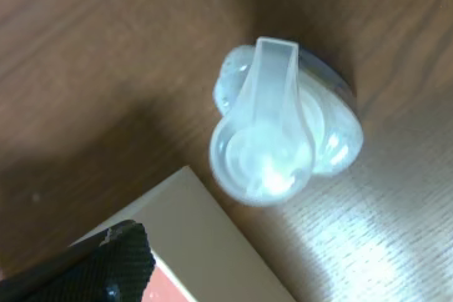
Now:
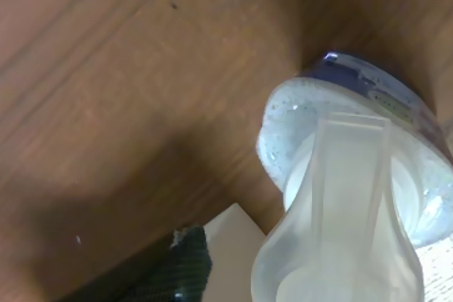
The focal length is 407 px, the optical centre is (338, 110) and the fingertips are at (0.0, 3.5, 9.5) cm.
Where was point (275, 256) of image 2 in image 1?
[225, 129]
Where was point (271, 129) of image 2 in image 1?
[225, 79]
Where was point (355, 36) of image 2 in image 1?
[296, 30]
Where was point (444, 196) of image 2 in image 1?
[345, 133]
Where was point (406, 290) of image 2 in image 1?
[307, 152]
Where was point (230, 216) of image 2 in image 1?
[180, 176]
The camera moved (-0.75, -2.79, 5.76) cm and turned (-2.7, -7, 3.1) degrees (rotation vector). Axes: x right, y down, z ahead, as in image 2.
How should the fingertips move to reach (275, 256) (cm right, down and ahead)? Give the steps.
Match in image 1: (225, 129)
Lens distortion: small
Without the rotation = (225, 129) rotated by (2.7, 7, -3.1) degrees = (278, 114)
Shift in y = 114 - 256 = -142 px
Pixels from centre = 114 - 110 = 4 px
Depth = (focal length * move down - pixels from centre * move ahead) / shift = (407 * (-2.79) - 4 * 5.76) / (-142) = (-1135.53 - 23.04) / (-142) = -1158.57 / (-142) = 8.2 cm
Right of the camera = (x - centre x) * depth / focal length = (275 - 338) * 8.2 / 407 = -1.3 cm
Down from the camera = (y - centre y) * depth / focal length = (256 - 110) * 8.2 / 407 = 2.9 cm
From the fingertips = (right, down, depth) - fingertips = (-1.3, 2.9, 8.2) - (0.0, 3.5, 9.5) = (-1.3, -0.6, -1.3) cm
Between the fingers? maybe
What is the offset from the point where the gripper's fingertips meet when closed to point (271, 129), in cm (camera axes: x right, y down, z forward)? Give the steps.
Match in image 1: (225, 79)
Lens distortion: small
Without the rotation = (225, 79) rotated by (2.7, 7, -3.1) degrees = (275, 65)
Shift in y = 65 - 129 = -64 px
Pixels from centre = 65 - 110 = -45 px
Depth = (focal length * move down - pixels from centre * move ahead) / shift = (407 * (-2.79) - (-45) * 5.76) / (-64) = (-1135.53 - (-259.2)) / (-64) = -876.33 / (-64) = 13.7 cm
Right of the camera = (x - centre x) * depth / focal length = (271 - 338) * 13.7 / 407 = -2.3 cm
Down from the camera = (y - centre y) * depth / focal length = (129 - 110) * 13.7 / 407 = 0.6 cm
From the fingertips = (right, down, depth) - fingertips = (-2.3, 0.6, 13.7) - (0.0, 3.5, 9.5) = (-2.3, -2.9, 4.2) cm
Between the fingers? no
